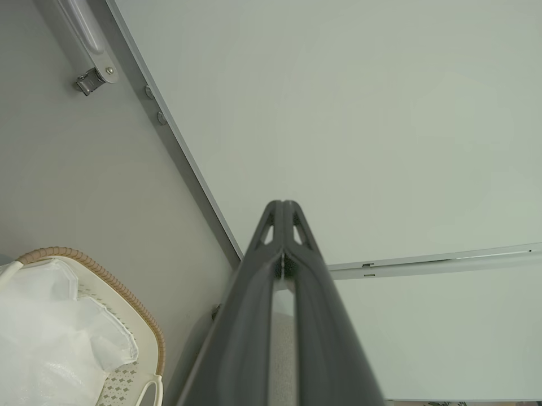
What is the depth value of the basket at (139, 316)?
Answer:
444 mm.
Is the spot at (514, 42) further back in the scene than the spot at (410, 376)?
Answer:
No.
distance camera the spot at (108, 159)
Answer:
591 mm.
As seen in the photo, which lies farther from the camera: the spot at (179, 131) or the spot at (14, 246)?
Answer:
The spot at (179, 131).
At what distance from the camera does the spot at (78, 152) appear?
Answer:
529 mm.
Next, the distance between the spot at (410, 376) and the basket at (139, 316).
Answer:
1324 mm.
